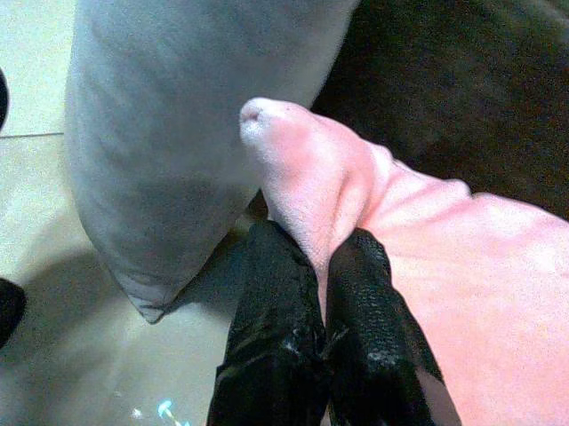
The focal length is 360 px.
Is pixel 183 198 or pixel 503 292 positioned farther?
pixel 183 198

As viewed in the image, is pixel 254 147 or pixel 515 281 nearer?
pixel 254 147

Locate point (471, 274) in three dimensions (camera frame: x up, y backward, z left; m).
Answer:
(-0.021, -0.117, -0.062)

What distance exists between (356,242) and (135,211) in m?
0.242

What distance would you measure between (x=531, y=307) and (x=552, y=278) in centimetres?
1.9

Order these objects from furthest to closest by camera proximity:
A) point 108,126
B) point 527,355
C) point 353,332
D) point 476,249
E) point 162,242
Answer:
point 162,242 > point 108,126 > point 476,249 > point 527,355 > point 353,332

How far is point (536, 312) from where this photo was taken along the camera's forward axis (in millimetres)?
110

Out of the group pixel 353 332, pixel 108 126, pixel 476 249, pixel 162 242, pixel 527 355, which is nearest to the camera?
pixel 353 332

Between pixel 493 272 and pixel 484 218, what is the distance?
25 mm

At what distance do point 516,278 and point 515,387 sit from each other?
1.55 inches

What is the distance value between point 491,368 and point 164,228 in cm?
25.5

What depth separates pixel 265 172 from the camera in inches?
2.99

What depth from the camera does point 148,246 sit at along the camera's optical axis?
0.319 metres

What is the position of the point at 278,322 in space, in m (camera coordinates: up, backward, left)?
(-0.019, -0.061, 0.001)

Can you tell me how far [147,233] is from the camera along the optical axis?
30.3 cm

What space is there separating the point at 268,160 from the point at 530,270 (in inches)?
4.06

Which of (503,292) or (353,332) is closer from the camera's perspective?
(353,332)

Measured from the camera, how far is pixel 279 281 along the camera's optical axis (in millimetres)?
67

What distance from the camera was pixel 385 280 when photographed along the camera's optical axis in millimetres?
70

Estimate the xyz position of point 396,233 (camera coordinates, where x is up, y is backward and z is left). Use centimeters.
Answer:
(-0.8, -12.4, -3.9)

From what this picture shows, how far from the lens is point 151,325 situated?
1.526 feet

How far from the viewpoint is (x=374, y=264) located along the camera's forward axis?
7.1cm

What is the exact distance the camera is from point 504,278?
0.118 meters
